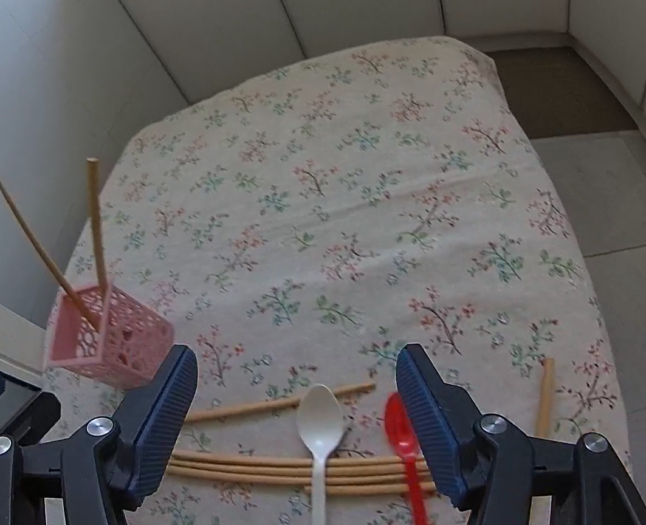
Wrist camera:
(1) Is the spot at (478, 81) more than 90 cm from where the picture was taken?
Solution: No.
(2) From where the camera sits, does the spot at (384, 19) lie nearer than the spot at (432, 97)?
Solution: No.
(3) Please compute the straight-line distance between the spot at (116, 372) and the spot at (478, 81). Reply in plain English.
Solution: approx 52.1 cm
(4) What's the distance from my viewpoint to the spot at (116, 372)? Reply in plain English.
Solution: About 27.9 cm from the camera.
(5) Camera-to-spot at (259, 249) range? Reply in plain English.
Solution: Maybe 38.7 cm.
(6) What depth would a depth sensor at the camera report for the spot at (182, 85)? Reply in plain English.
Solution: Estimated at 100.6 cm.
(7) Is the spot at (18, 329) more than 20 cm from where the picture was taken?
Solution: Yes.
